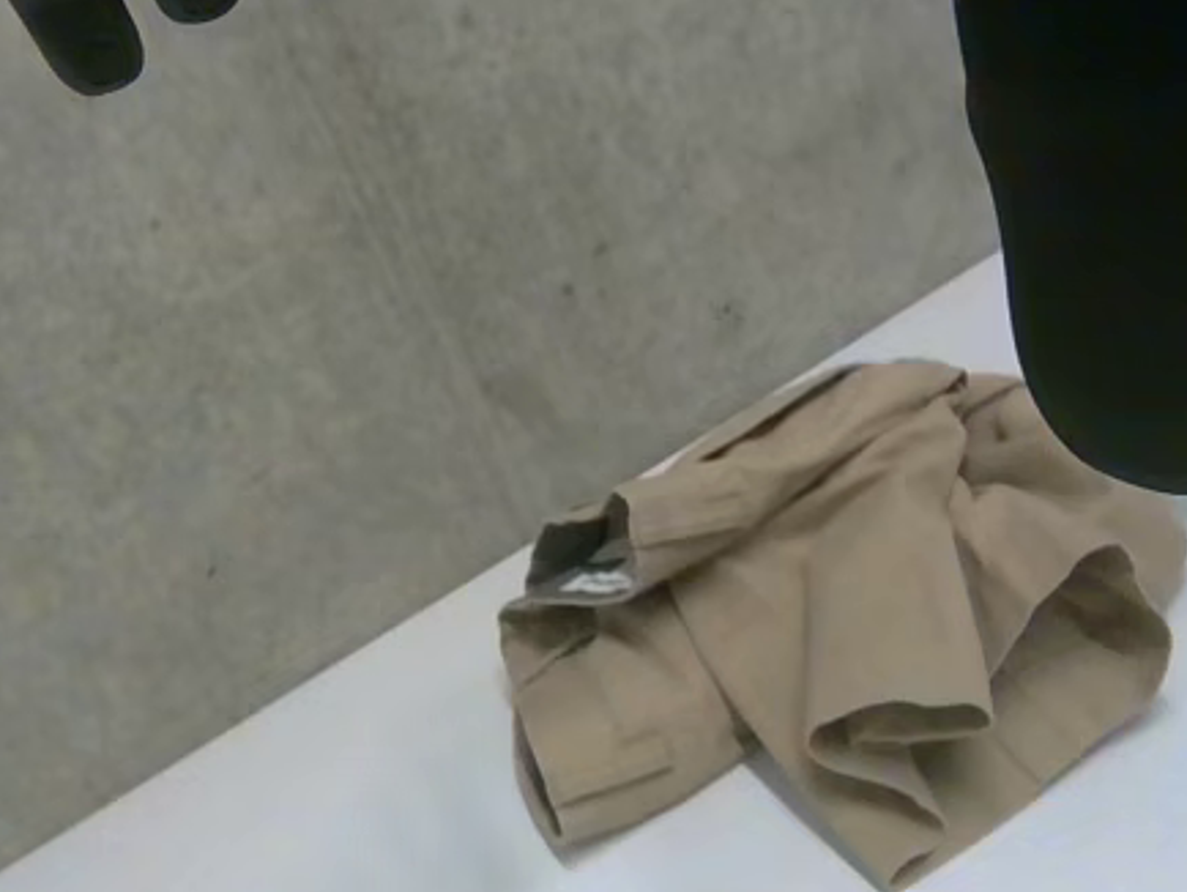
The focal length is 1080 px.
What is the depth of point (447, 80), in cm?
73.3
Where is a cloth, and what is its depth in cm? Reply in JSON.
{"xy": [879, 586], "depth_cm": 42.5}
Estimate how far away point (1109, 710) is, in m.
0.401
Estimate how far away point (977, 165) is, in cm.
91.3
